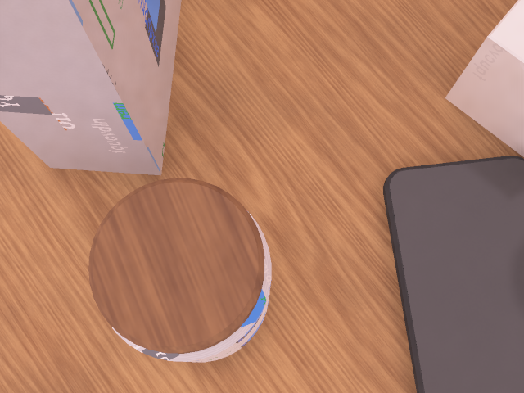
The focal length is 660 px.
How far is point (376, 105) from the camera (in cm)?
32.5
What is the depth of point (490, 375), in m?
0.284
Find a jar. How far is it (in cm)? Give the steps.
Pixel: (181, 271)
Edges: (88, 264), (270, 274)
Span in pixels = sqrt((270 - 88)^2 + (274 - 264)^2) = 182 px
Actual span: about 6.1 cm
Depth = focal length * actual span / span in pixels = 660 * 6.1 / 182 = 22.1 cm
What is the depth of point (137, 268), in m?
0.209
